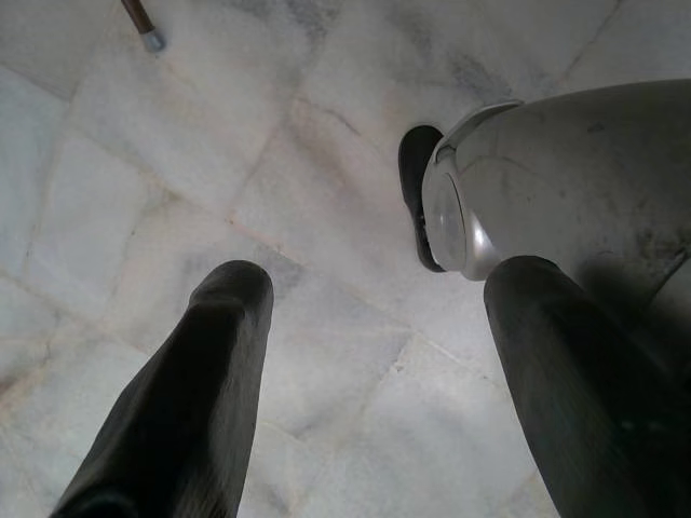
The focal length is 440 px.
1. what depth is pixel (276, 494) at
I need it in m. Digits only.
0.67
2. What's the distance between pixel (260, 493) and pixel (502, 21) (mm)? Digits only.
741
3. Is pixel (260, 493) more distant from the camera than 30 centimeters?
yep
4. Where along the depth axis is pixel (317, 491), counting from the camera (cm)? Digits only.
66
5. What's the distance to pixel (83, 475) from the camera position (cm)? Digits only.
6
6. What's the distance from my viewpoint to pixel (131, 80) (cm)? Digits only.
60
